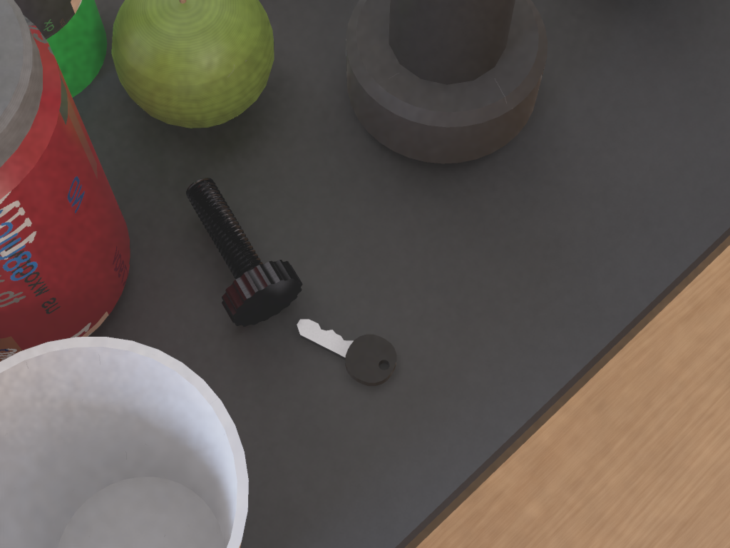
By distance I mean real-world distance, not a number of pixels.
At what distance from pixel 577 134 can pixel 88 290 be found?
0.20 meters

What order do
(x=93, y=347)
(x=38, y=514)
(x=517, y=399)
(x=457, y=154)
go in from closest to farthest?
(x=93, y=347) → (x=38, y=514) → (x=517, y=399) → (x=457, y=154)

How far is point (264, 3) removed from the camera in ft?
1.56

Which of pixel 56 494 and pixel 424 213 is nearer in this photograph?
pixel 56 494

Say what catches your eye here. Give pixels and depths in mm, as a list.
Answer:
- key (354, 352): 407 mm

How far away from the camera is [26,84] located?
0.995 ft

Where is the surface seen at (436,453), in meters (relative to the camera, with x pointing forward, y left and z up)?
(0.396, -0.025, -0.064)

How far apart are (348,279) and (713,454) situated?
0.70 meters

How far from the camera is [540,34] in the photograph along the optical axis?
1.404 ft

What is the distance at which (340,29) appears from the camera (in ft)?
1.54

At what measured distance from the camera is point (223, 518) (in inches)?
14.27

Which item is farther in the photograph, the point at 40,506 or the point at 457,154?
the point at 457,154

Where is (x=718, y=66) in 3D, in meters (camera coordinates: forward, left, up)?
(0.463, -0.147, 0.086)

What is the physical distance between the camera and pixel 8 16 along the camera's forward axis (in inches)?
12.22

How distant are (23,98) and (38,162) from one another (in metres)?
0.02

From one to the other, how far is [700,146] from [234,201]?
18.7cm

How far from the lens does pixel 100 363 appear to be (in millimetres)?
317

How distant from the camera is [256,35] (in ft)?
1.36
